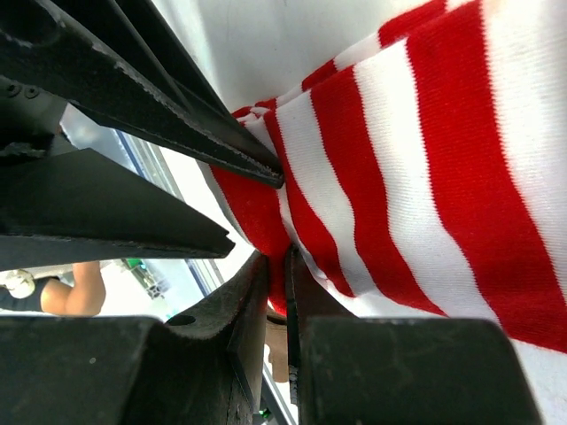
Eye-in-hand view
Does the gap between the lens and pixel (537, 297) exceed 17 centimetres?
no
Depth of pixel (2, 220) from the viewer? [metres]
0.083 metres
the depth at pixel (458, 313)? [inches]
3.8 inches
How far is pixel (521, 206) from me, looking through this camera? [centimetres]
6.7 centimetres
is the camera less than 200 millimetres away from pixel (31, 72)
yes
